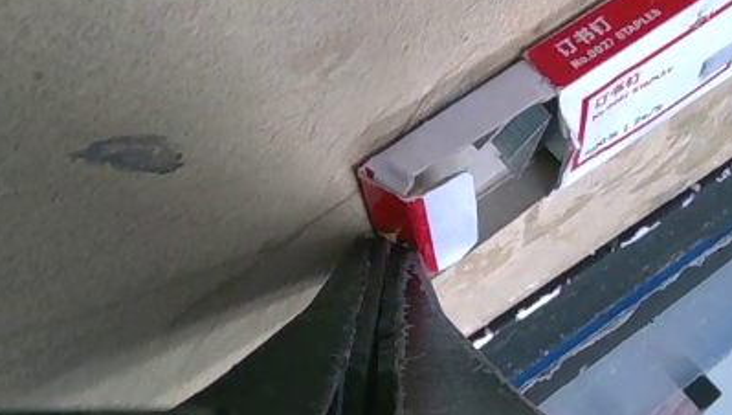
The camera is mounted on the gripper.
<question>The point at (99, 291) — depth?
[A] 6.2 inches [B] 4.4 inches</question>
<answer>B</answer>
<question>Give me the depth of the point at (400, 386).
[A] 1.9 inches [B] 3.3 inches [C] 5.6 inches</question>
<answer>B</answer>
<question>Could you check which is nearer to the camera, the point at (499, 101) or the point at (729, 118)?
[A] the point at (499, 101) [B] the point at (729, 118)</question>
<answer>A</answer>
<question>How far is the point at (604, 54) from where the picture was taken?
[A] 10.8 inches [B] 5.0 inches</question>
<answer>B</answer>
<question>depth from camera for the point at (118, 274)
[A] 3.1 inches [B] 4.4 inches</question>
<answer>B</answer>
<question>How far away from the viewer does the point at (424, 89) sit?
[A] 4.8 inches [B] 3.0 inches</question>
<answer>A</answer>
